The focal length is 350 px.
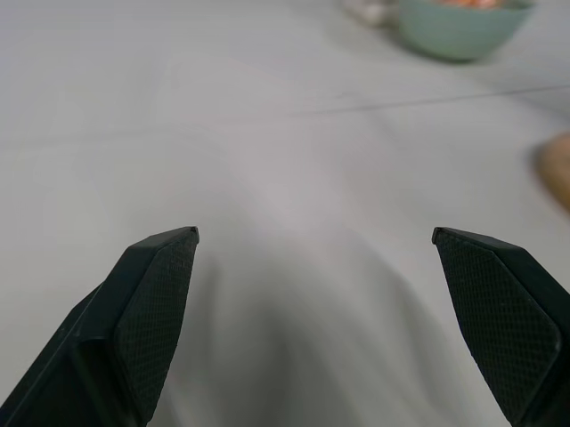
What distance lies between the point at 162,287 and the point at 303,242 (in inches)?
3.89

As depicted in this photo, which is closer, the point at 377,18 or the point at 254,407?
the point at 254,407

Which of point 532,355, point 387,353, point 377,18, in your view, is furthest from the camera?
point 377,18

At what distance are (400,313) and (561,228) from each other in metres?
0.12

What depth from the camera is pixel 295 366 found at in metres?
0.13

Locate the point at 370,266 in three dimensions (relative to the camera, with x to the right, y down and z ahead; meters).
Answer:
(0.038, 0.023, 0.157)

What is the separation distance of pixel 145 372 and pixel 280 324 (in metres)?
0.08

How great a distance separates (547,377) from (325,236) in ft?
0.38

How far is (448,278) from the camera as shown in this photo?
9.7 cm

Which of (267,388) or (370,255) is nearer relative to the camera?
(267,388)

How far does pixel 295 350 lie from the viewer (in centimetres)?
13.1

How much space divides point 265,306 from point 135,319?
8.4 centimetres

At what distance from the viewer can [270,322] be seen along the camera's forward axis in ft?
0.45

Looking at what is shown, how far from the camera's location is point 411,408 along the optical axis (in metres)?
0.12

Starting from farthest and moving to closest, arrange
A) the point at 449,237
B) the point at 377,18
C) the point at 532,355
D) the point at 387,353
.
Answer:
the point at 377,18 > the point at 387,353 > the point at 449,237 > the point at 532,355

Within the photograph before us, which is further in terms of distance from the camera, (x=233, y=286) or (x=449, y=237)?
(x=233, y=286)

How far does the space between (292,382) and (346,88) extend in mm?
246

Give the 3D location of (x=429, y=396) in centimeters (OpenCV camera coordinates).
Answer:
(4.9, 6.2, 11.8)

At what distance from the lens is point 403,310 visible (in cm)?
14.2

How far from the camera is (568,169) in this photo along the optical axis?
0.21 metres

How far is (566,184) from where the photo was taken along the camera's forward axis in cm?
20.1

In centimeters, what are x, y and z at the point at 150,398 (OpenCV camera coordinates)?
(-2.6, 3.6, 6.8)

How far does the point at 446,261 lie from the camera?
0.323ft
